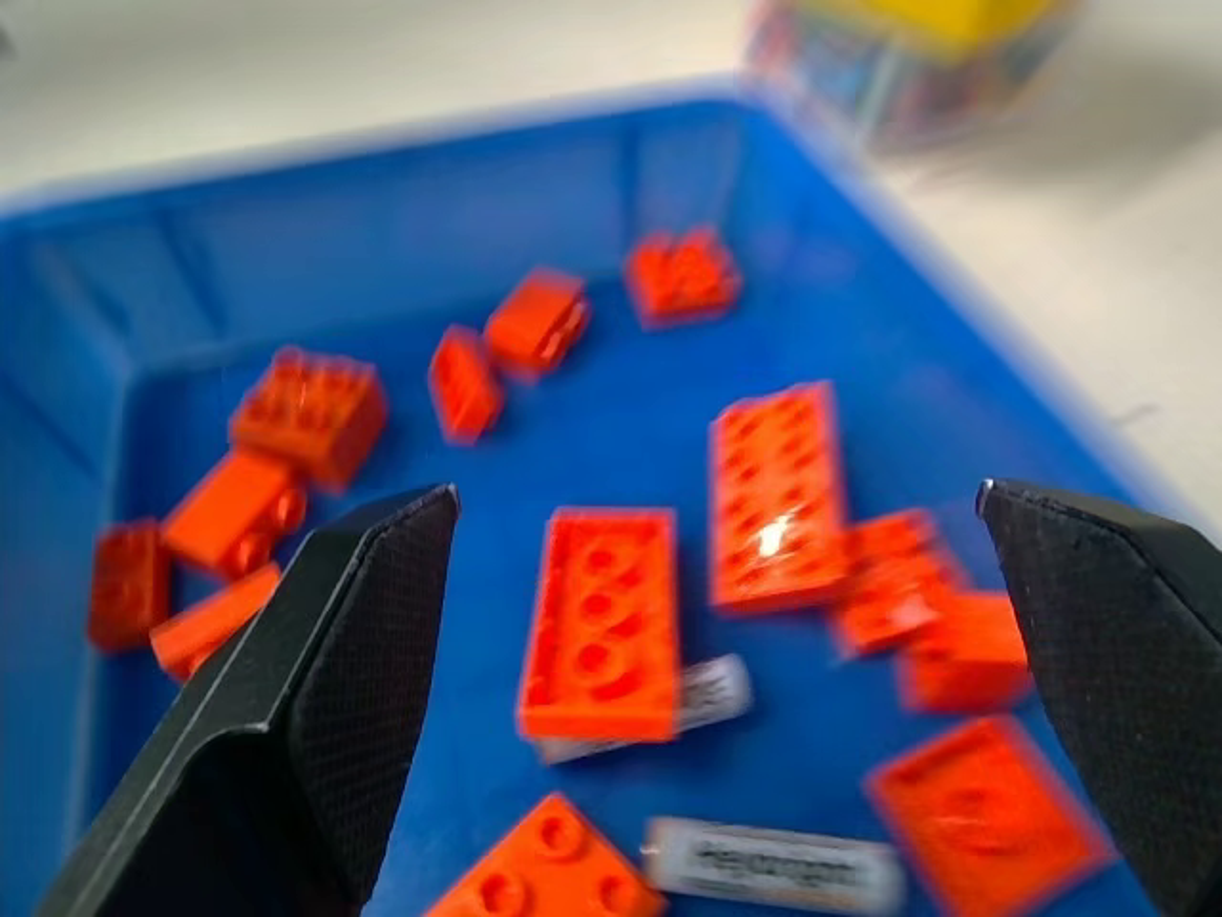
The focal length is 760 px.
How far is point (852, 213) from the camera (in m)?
0.204
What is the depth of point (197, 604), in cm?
19.1
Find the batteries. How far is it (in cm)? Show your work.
Pixel: (774, 864)
Opposite edges: (642, 850), (905, 885)
Apparent size = √((905 − 642)² + (885 − 850)²) = 265 px
Actual size ≈ 5.3 cm
Depth = focal length × actual size / apparent size = 760 × 5.3 / 265 = 15.2 cm
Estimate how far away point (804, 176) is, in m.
0.223
